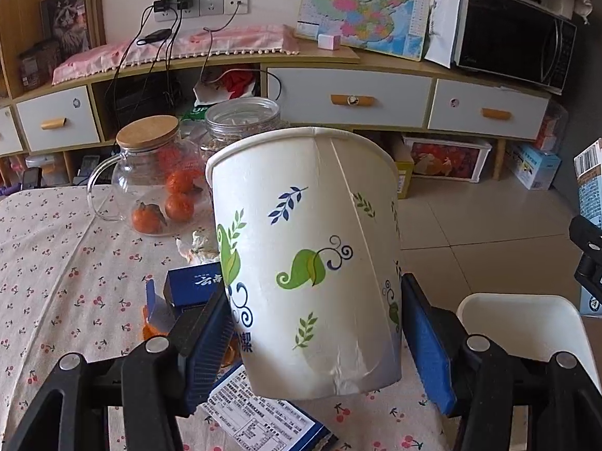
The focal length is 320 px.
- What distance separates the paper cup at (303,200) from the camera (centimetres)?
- Maybe 9.1 cm.
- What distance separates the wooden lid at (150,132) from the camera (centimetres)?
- Maybe 34.1 cm.
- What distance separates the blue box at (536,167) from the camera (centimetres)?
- Maybe 104.9 cm.
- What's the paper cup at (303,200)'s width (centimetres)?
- It's about 5.8 cm across.
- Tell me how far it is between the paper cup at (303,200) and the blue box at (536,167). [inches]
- My estimate is 51.1 in.
